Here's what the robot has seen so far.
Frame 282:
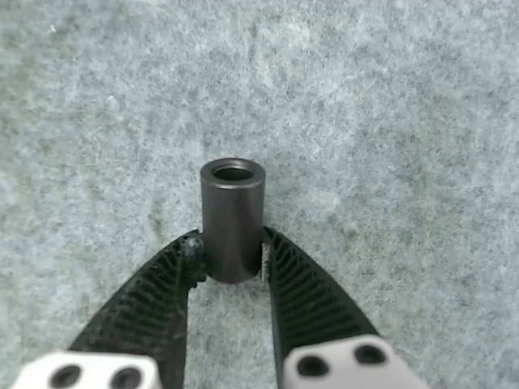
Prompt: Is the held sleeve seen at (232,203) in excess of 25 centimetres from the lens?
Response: no

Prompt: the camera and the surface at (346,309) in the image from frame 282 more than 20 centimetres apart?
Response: no

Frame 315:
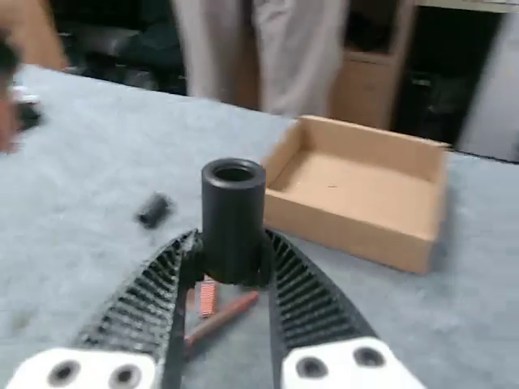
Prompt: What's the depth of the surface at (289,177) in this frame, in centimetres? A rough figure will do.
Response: 39

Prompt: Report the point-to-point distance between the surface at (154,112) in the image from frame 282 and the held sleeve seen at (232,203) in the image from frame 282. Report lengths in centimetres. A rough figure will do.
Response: 5

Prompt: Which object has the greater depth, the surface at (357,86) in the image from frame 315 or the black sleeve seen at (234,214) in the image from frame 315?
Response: surface at (357,86) in the image from frame 315

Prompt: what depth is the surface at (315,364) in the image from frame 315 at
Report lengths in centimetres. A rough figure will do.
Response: 8

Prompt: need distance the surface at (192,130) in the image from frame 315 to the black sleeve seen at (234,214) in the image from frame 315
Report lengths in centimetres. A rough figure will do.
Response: 38

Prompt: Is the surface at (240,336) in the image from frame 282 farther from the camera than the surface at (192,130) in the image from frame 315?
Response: no

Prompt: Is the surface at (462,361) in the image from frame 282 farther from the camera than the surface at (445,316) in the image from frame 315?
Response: no

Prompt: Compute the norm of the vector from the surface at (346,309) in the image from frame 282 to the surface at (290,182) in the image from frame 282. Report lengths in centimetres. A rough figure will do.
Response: 6

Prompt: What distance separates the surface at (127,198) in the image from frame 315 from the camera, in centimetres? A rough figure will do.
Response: 36

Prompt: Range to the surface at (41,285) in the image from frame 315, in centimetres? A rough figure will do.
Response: 28

